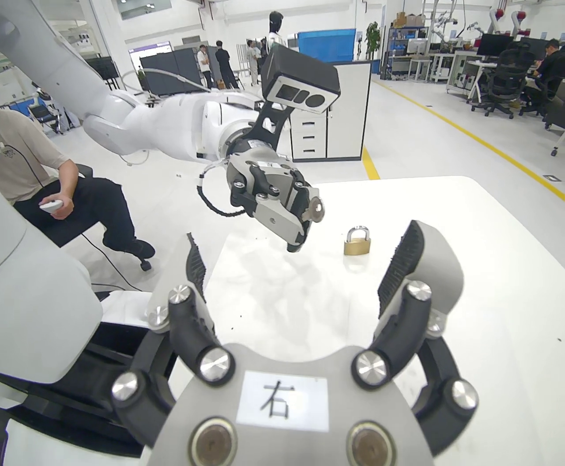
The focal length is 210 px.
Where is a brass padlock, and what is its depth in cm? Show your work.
Location: (355, 246)
Opposite edges: (346, 240), (370, 240)
Apparent size = 370 − 346 = 24 px
Actual size ≈ 4.0 cm
Depth = focal length × actual size / apparent size = 210 × 4.0 / 24 = 35.0 cm
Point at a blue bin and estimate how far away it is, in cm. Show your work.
Location: (326, 46)
Opposite edges: (298, 48), (354, 44)
Apparent size = √((354 − 298)² + (48 − 44)²) = 56 px
Actual size ≈ 49.1 cm
Depth = focal length × actual size / apparent size = 210 × 49.1 / 56 = 184.1 cm
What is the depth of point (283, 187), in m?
0.218
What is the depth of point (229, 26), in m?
5.226
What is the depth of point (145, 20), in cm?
507.5
